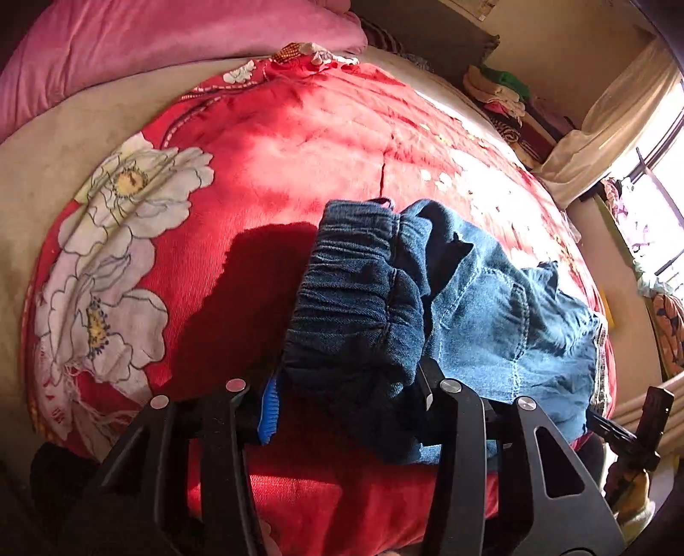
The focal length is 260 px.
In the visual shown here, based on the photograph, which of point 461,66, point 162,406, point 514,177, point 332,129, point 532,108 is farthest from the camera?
point 461,66

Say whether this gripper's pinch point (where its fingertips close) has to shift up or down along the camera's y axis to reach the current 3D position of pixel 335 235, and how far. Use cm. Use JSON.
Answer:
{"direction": "up", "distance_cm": 5.1}

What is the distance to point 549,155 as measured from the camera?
1.313m

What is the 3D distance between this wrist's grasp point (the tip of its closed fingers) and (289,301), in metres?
0.033

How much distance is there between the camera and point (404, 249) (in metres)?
0.113

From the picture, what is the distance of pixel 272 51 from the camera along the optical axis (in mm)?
341

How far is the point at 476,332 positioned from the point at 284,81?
1.042 feet

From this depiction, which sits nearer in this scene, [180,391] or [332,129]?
[180,391]

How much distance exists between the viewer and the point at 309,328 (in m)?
0.095

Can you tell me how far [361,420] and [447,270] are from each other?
0.287 ft

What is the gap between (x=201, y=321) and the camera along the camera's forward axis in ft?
0.354

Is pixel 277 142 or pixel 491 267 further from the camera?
pixel 277 142

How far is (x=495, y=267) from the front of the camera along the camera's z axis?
169mm

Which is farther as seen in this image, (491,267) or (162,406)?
(491,267)

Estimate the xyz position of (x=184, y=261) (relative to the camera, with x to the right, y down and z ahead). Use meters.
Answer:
(-0.078, -0.006, 0.115)

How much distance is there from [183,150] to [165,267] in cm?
11.6

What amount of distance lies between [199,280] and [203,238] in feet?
0.083

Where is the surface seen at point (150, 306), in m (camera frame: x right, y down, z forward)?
(-0.088, 0.015, 0.098)

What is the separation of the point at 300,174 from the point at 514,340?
0.204m

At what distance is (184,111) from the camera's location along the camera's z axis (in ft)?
0.591

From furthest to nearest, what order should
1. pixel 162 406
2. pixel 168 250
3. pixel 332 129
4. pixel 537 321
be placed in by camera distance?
pixel 332 129 > pixel 537 321 > pixel 168 250 > pixel 162 406

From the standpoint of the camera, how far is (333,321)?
0.314 feet

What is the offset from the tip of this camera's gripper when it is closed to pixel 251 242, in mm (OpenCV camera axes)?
(-49, -52, 8)

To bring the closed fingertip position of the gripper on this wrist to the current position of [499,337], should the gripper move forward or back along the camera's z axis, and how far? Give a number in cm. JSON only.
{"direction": "forward", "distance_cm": 2.5}

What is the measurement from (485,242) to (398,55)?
173.0 cm

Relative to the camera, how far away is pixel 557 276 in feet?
0.695

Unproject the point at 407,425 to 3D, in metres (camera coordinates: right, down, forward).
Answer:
(0.025, 0.058, 0.086)
